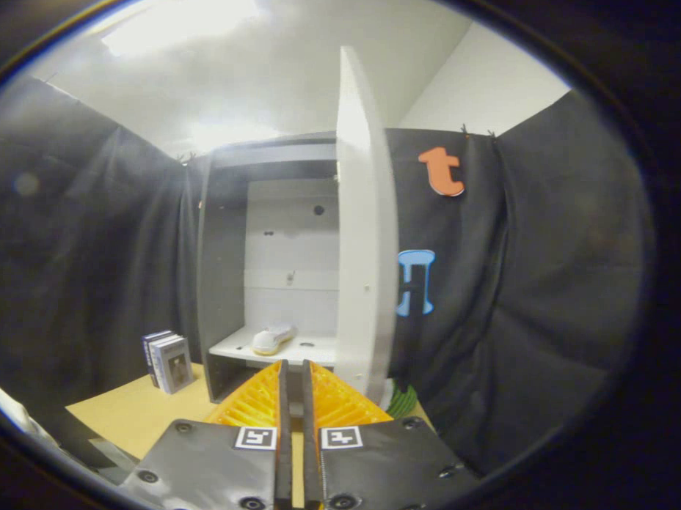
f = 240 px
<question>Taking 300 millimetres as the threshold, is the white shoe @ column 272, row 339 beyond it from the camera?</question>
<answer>yes</answer>
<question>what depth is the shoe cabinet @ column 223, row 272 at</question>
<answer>approx. 600 millimetres</answer>
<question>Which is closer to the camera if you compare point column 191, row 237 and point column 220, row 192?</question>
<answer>point column 220, row 192</answer>
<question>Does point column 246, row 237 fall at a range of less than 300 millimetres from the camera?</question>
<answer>no</answer>
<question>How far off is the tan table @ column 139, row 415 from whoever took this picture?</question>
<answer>approx. 386 millimetres</answer>
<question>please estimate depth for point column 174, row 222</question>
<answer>approx. 1027 millimetres</answer>
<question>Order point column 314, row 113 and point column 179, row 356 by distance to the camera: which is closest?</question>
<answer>point column 179, row 356</answer>
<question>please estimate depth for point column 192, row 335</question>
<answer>approx. 964 millimetres</answer>
